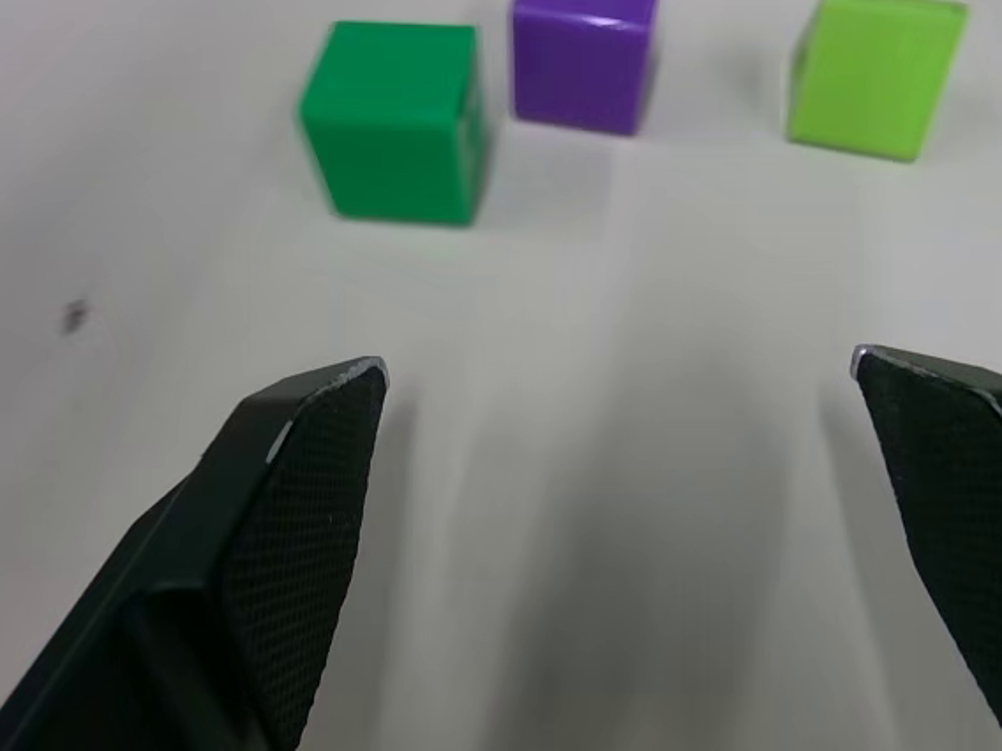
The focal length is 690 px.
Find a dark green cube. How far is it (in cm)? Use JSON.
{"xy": [394, 120], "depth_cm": 12.1}
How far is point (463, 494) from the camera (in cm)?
11.0
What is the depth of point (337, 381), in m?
0.085
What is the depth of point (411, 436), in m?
0.116
